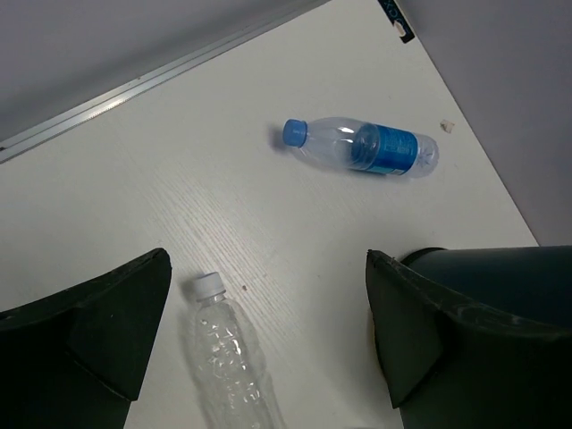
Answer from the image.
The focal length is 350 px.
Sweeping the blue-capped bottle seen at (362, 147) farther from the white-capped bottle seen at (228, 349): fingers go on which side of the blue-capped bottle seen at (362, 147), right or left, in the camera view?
left

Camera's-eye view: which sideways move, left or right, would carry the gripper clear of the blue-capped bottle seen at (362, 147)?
left

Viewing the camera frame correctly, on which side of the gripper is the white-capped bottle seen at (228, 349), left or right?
left

